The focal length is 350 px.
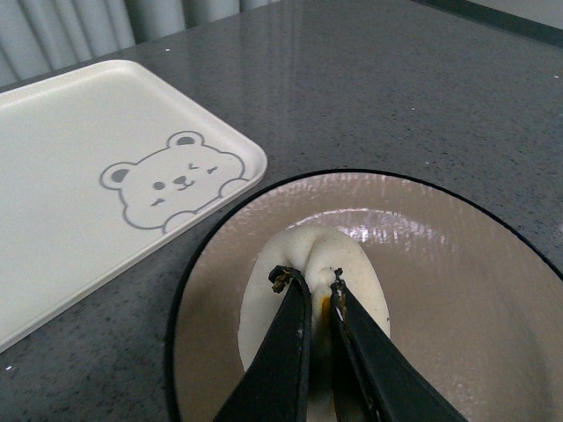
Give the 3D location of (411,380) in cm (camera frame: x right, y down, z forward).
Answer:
(2.4, 3.0, 6.4)

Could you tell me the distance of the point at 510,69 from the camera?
476mm

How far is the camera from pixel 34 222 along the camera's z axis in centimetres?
26.7

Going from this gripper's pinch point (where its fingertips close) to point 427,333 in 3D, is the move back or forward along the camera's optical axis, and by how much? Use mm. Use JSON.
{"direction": "forward", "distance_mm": 99}

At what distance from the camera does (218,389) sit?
0.514ft

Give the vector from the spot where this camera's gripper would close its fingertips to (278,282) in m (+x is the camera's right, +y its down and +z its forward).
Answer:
(-0.010, -0.002, 0.000)

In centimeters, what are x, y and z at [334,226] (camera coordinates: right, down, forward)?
(3.6, 0.7, 23.5)

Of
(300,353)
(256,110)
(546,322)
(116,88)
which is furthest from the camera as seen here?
(116,88)

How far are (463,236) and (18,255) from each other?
0.999ft

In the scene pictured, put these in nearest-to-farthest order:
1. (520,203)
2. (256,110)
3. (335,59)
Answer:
(520,203)
(256,110)
(335,59)

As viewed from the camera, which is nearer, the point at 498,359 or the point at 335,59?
the point at 498,359

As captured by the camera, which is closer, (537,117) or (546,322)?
(546,322)

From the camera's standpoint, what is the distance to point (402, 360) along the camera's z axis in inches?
2.75

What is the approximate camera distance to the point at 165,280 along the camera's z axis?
23.9 centimetres

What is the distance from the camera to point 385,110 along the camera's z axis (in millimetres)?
389

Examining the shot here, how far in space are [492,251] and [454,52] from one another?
410mm

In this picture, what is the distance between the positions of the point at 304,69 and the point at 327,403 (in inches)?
17.30

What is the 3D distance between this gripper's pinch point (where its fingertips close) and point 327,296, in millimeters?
14

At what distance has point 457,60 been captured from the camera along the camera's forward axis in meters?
0.49

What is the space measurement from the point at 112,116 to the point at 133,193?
0.13m

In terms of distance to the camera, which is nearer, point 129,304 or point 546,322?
point 546,322

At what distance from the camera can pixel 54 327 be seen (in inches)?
8.36

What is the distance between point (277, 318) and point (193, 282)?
115mm

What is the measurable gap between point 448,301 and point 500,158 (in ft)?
0.65

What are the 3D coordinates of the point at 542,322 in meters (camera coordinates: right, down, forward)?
(0.142, 0.058, 0.189)

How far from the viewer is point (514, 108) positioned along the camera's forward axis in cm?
40.4

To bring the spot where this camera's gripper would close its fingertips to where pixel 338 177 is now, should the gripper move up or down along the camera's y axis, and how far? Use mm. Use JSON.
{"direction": "up", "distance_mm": 48}
